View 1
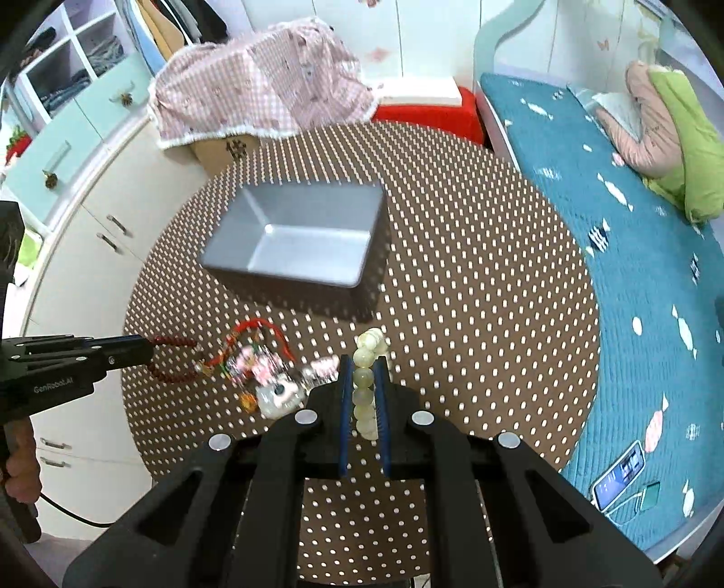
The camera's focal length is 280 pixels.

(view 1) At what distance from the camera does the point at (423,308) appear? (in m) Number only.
0.23
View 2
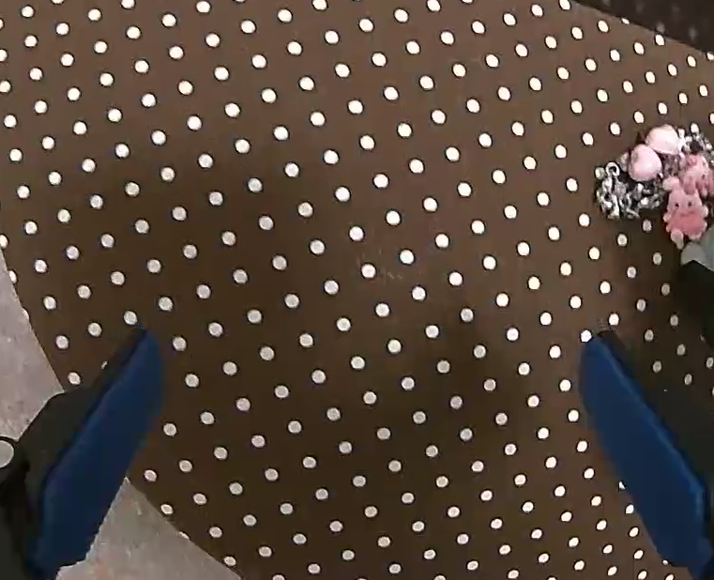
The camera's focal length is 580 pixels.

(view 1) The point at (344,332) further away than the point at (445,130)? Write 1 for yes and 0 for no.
0
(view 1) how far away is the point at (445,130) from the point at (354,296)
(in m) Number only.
1.21
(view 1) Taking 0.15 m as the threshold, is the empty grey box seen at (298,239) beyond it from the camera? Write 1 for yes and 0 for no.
1
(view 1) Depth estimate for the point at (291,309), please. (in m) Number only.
0.24
